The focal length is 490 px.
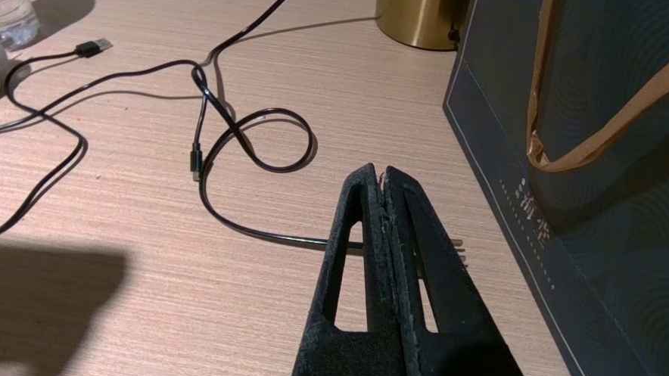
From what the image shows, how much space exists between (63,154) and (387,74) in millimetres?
303

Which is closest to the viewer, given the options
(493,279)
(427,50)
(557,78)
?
(557,78)

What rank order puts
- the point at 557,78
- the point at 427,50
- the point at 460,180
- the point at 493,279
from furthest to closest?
1. the point at 427,50
2. the point at 460,180
3. the point at 493,279
4. the point at 557,78

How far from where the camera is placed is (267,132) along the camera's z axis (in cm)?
42.8

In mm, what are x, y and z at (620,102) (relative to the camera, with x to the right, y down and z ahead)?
(136, -41, 231)

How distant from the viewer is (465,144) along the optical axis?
1.379 ft

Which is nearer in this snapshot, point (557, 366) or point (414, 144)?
point (557, 366)

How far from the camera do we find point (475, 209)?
38.4cm

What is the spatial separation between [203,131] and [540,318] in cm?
30.4

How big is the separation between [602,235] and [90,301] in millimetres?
308

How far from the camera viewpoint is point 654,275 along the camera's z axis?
22.6cm

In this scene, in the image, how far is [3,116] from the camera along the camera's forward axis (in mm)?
423

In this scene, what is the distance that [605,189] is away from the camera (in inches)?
10.06

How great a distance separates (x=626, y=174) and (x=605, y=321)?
86 mm

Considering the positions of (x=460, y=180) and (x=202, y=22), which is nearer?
(x=460, y=180)

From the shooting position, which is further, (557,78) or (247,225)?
(247,225)

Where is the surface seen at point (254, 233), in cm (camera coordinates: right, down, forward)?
(-5.8, 3.3, 35.2)

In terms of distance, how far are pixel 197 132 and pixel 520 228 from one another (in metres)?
0.269

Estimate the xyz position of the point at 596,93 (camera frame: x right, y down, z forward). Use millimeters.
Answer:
(133, -48, 246)

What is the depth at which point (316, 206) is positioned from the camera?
0.374 m

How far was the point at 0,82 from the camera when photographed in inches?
17.54

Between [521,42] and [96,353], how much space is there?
32.7 centimetres

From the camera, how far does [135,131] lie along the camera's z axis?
0.419 meters
